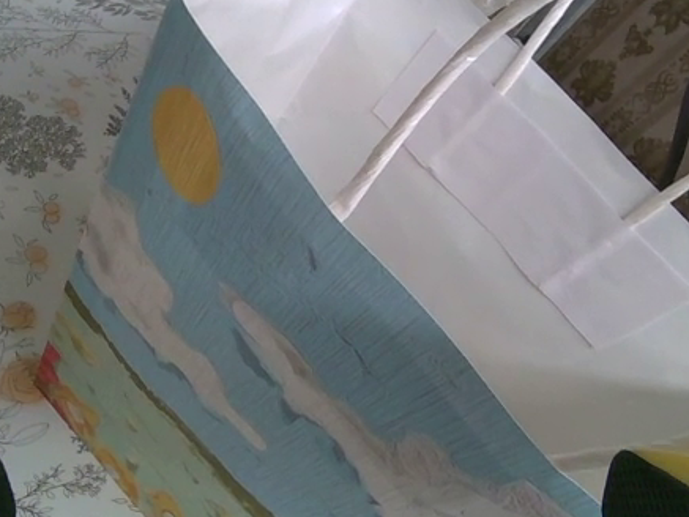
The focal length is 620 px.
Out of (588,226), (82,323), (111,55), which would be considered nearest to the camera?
(588,226)

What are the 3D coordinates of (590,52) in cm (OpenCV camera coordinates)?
(34.8, -29.2, 89.5)

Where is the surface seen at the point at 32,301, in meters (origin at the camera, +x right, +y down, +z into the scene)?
(-0.187, 0.026, 0.354)

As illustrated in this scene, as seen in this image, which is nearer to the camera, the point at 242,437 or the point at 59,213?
the point at 242,437

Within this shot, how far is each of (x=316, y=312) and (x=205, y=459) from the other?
11.5 cm

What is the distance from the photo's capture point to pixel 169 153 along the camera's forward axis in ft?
0.526

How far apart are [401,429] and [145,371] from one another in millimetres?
118

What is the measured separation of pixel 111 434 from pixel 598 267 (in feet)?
0.756

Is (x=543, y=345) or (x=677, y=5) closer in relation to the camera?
(x=543, y=345)

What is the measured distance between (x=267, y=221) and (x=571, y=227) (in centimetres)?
13.3

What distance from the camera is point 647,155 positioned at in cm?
84.1

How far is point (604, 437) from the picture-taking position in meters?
0.243

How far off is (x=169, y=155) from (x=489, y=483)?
0.112 metres

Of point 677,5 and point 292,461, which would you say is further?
point 677,5

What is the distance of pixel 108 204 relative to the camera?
0.195 m

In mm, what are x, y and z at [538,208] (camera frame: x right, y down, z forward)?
(72, -18, 234)

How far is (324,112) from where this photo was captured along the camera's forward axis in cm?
26.2

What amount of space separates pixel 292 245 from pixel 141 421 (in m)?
0.156

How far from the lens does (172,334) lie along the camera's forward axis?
198 mm

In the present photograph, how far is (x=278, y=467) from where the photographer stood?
0.196 metres

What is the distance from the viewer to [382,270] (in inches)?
5.01

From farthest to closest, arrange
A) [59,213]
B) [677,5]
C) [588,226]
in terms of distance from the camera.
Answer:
[677,5] → [59,213] → [588,226]

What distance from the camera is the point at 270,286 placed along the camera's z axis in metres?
0.153
